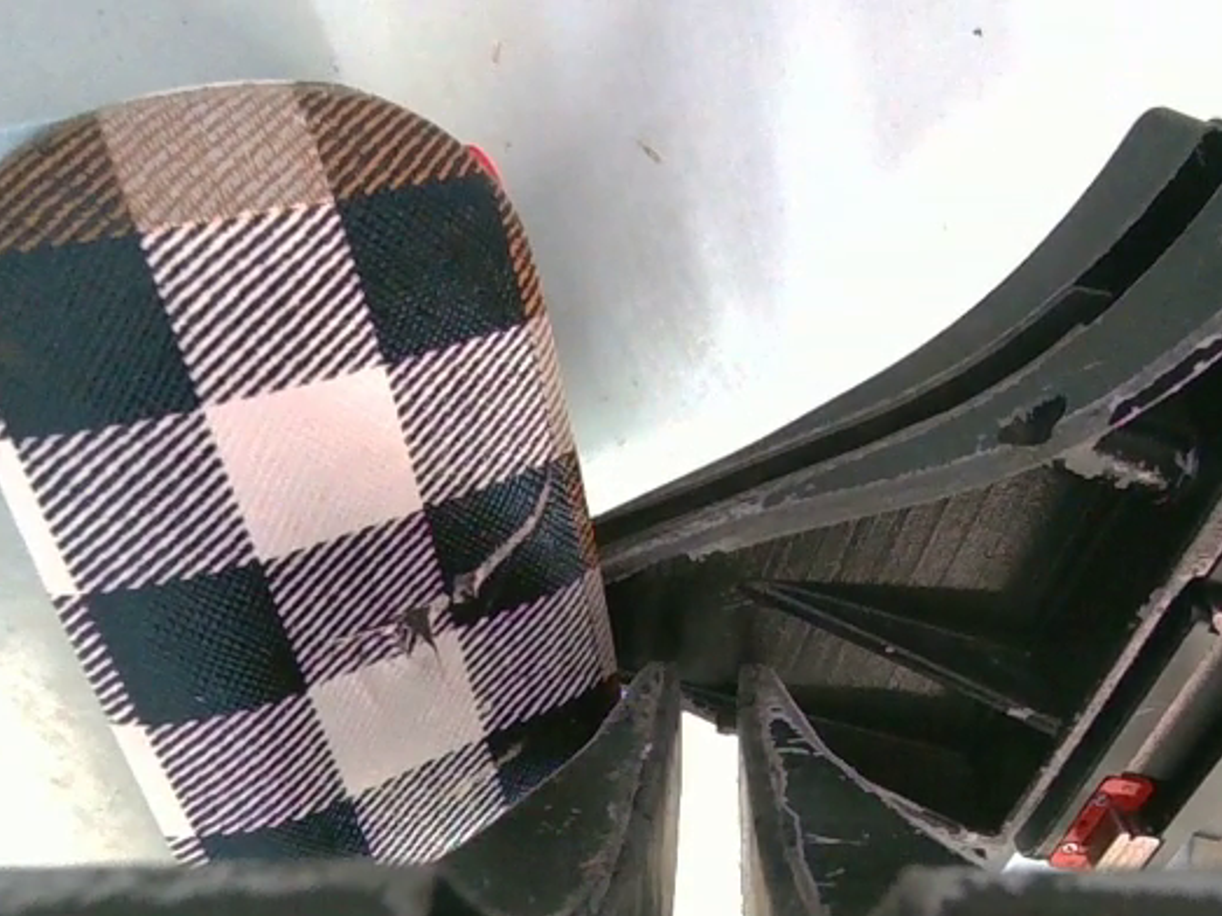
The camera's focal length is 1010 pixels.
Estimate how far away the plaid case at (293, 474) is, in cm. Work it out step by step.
True size ≈ 5.8 cm
Opposite edges: (35, 561), (560, 386)
Apparent size = √((560 - 35)² + (561 - 386)²) = 553 px
Depth = focal length · true size / apparent size = 1010 · 5.8 / 553 = 10.6 cm
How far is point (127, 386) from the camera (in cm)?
9.8
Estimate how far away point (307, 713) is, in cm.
11.6
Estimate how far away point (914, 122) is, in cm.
22.4
